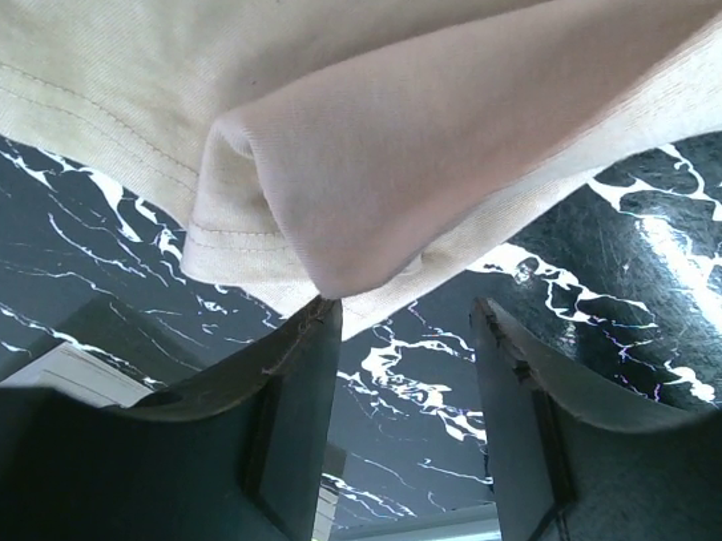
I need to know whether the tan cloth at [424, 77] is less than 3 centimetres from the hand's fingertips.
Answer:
No.
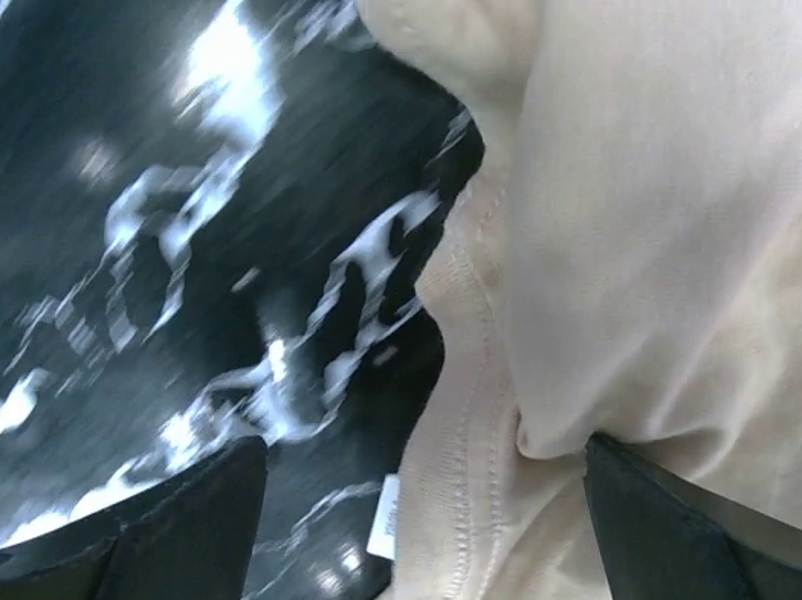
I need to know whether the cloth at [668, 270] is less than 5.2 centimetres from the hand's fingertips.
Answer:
No.
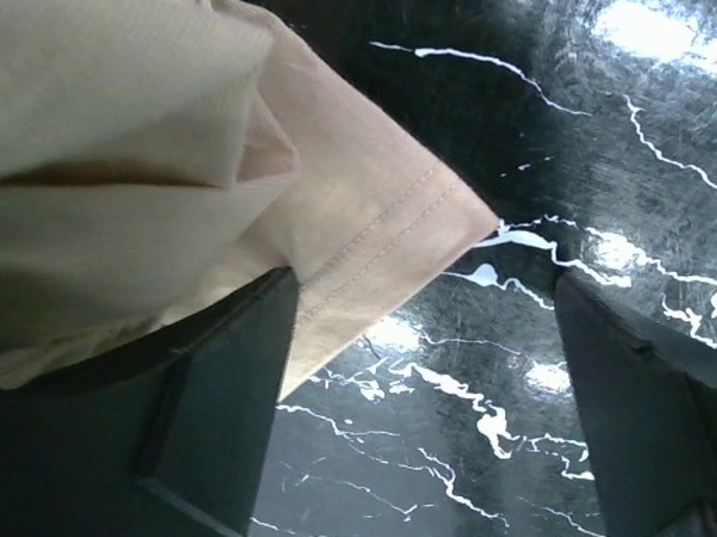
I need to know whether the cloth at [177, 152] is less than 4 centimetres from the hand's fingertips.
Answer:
No.
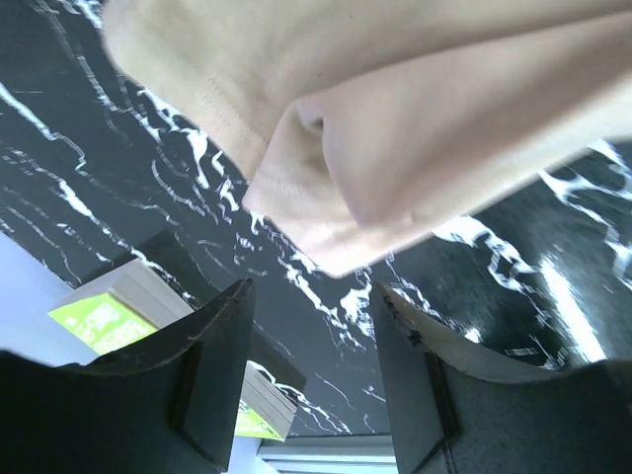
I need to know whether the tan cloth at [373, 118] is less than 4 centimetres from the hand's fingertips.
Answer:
No.
